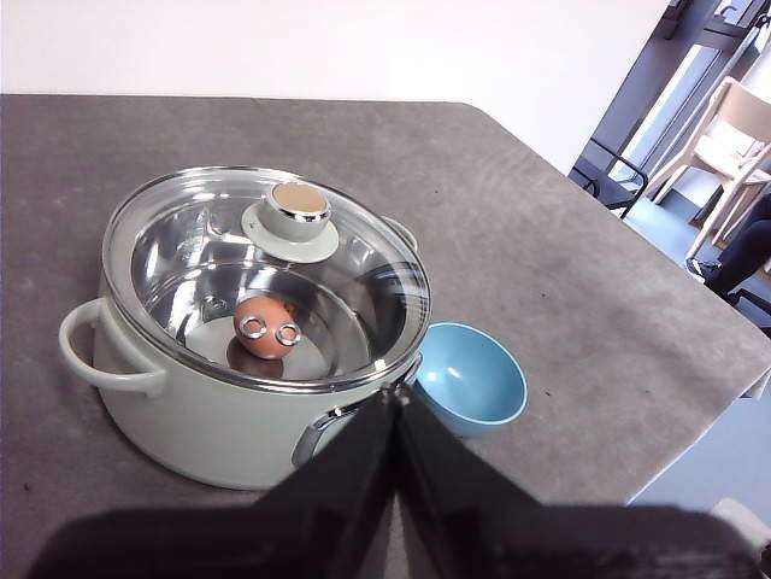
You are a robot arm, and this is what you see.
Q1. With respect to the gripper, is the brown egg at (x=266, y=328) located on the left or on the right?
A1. With respect to the fingers, the brown egg at (x=266, y=328) is located on the left.

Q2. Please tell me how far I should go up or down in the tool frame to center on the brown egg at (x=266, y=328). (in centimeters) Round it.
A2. The gripper's vertical error to the brown egg at (x=266, y=328), expressed in its own frame, is 10 centimeters down.

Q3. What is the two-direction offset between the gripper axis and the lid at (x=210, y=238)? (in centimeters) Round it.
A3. To center the lid at (x=210, y=238) on the tool axis, the gripper moves 15 centimeters left and 5 centimeters down.

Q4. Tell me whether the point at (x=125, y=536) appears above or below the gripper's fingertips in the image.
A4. In the image, the point at (x=125, y=536) is below the gripper's fingertips.

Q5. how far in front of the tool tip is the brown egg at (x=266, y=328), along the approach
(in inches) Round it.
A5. Counting only the direction the gripper points, the brown egg at (x=266, y=328) is ahead of the jaw tips by 10 inches.

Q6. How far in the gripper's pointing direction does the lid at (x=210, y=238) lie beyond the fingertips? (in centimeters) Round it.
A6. Projected onto the approach axis, the distance from the fingertips to the lid at (x=210, y=238) comes to 33 centimeters.

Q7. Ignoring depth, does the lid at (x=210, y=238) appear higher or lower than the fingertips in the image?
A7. In the image, the lid at (x=210, y=238) appears higher than the fingertips.

